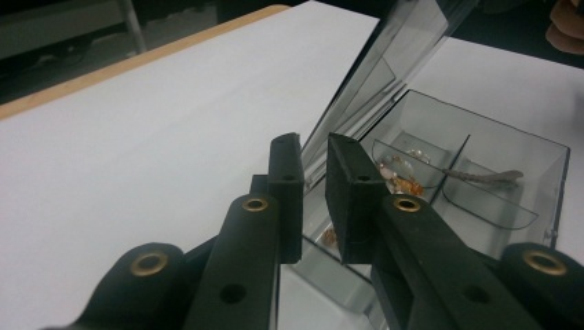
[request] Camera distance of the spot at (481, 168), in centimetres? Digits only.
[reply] 25.7
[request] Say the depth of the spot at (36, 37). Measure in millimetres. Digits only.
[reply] 1316
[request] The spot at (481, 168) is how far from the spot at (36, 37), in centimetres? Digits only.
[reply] 176.9
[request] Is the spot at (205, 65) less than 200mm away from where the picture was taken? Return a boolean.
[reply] false
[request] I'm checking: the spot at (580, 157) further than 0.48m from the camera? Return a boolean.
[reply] false
